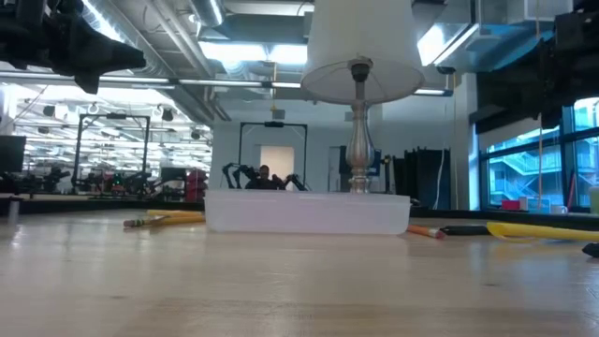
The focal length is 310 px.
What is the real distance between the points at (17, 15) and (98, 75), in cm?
11.9
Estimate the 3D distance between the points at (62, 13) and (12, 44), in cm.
6.6
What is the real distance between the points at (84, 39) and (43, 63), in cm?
5.8
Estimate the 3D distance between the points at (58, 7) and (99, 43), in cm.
6.6
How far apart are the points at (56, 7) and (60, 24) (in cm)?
5.4
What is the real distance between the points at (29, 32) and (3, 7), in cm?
9.9
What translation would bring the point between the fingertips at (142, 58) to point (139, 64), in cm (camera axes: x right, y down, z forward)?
-0.7, 0.6, 0.5
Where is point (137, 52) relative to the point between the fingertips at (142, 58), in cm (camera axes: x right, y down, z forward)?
0.0, -0.2, -1.4
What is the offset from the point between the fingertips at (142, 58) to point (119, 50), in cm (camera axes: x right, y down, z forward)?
-1.7, -0.1, -2.6
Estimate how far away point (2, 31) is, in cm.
34.3
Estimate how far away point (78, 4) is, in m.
0.41
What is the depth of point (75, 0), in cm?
40.2
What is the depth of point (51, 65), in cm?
38.1
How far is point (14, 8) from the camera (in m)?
0.35
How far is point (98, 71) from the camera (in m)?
0.41
